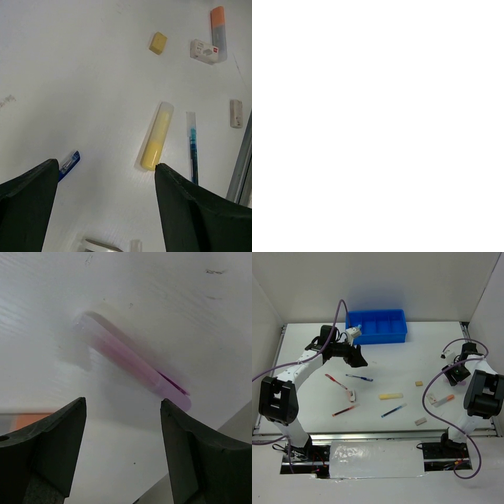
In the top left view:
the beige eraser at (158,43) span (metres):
0.035
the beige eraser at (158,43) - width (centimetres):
2.5
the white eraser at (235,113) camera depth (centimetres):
43.6
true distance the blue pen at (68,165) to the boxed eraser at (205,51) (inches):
13.0
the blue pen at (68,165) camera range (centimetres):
30.8
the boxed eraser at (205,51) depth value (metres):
0.427
